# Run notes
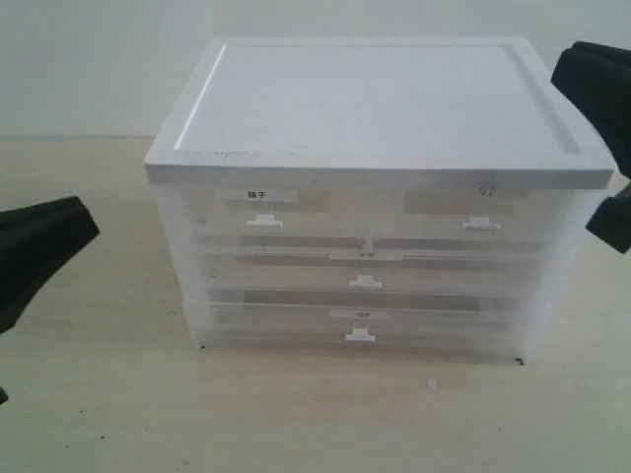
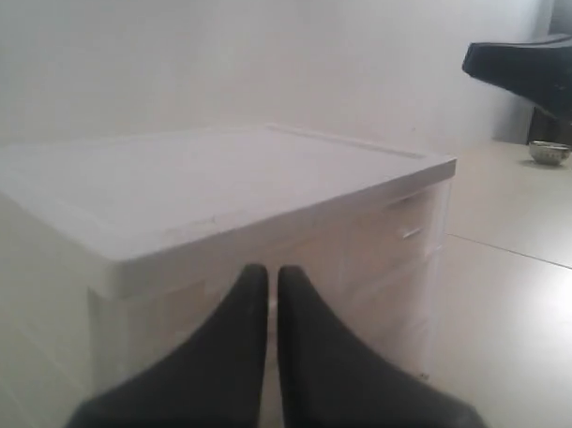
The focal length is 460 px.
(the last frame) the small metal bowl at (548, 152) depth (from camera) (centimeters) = 165
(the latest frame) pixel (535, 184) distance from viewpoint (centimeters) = 134
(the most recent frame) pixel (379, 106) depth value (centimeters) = 113
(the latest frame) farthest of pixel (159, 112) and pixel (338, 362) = pixel (159, 112)
